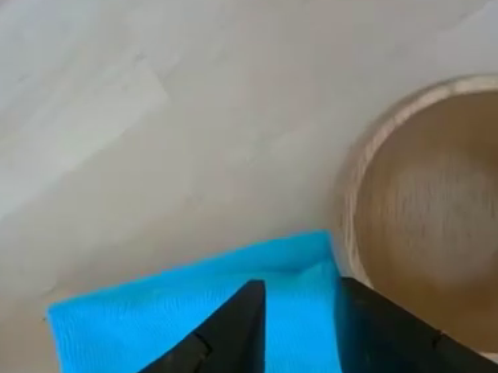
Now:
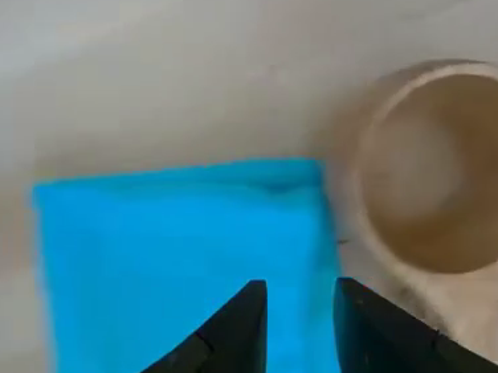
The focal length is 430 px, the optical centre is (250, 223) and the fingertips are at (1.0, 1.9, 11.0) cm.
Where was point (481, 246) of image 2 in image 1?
out of view
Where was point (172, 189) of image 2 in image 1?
[176, 287]
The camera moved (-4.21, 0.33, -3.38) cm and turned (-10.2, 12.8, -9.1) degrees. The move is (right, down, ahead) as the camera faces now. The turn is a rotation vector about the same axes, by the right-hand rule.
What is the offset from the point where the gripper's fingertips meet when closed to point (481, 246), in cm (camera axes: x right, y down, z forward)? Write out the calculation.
Same point in image 1: out of view, so can't triangulate
Depth ≈ 19.7 cm
Right of the camera = (x - centre x) × depth / focal length = (481 - 250) × 19.7 / 430 = 10.6 cm
Down from the camera = (y - centre y) × depth / focal length = (246 - 223) × 19.7 / 430 = 1.1 cm
Offset = (right, down, depth) - fingertips = (10.6, 1.1, 19.7) - (1.0, 1.9, 11.0) = (9.6, -0.8, 8.7) cm
Between the fingers? no
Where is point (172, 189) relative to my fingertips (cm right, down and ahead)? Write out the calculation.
Same point in image 1: (176, 287)
Lens distortion: small
Corrected for the turn = (176, 287) rotated by (10.2, -12.8, 9.1) degrees = (69, 190)
Parallax in x = 69 - 172 = -103 px
Pixels from centre = 69 - 250 = -181 px
Depth = (focal length × move right - pixels from centre × move ahead) / parallax = (430 × (-4.21) - (-181) × (-3.38)) / (-103) = (-1810.3 - 611.78) / (-103) = -2422.08 / (-103) = 23.5 cm
Right of the camera = (x - centre x) × depth / focal length = (172 - 250) × 23.5 / 430 = -4.3 cm
Down from the camera = (y - centre y) × depth / focal length = (189 - 223) × 23.5 / 430 = -1.9 cm
Offset = (right, down, depth) - fingertips = (-4.3, -1.9, 23.5) - (1.0, 1.9, 11.0) = (-5.3, -3.8, 12.5) cm
Between the fingers? no
